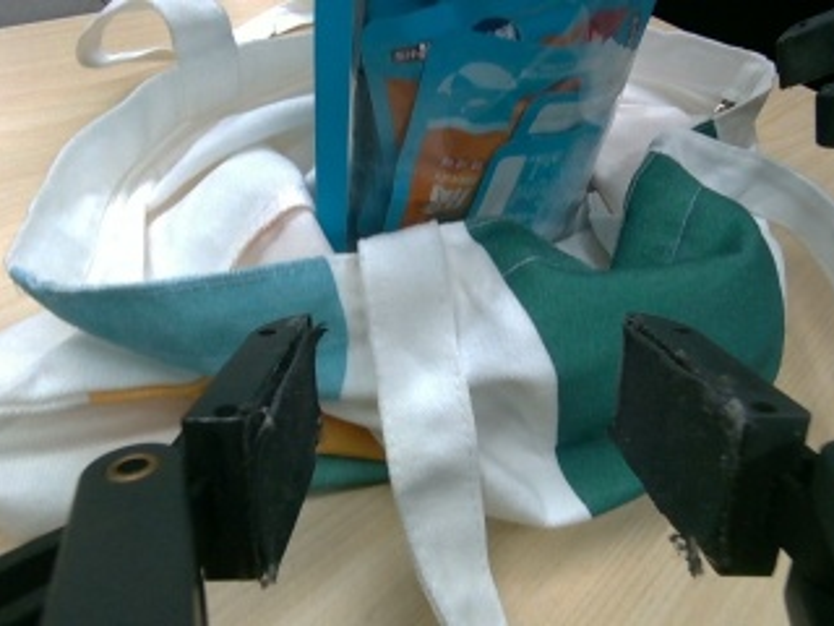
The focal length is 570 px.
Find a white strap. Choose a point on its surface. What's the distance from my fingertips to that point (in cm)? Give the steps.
Where the fingertips would meet: at (473, 350), depth ≈ 11.4 cm
White strap: at (431, 442), depth ≈ 14.5 cm
Ahead = object depth - fingertip depth = 14.5 - 11.4 = 3.1 cm
Right of the fingertips ≈ -0.8 cm
Down from the fingertips ≈ 2.5 cm
Distance = √(ahead² + right² + down²) = √(3.1² + (-0.8)² + 2.5²) = 4.1 cm
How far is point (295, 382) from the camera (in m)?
0.09
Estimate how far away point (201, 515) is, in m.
0.07
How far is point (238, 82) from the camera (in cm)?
23.6
